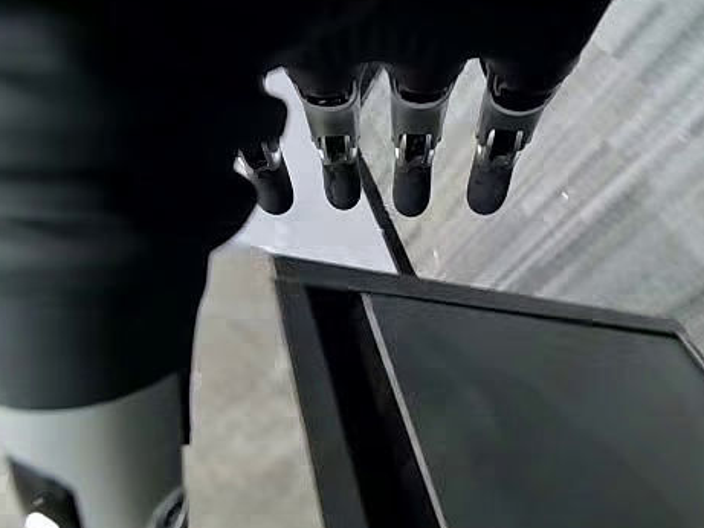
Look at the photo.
distance from camera to point column 330, row 188?
A) 0.18 m
B) 0.31 m
A
Which one is closer up, point column 51, row 58 or point column 552, row 267?
A) point column 51, row 58
B) point column 552, row 267
A
Is point column 613, row 293 at a shallower depth than point column 384, row 225?
A) No
B) Yes
B
what is distance of point column 379, row 415 to the camera
A) 0.91 m
B) 0.44 m
C) 0.22 m
D) 0.11 m
C
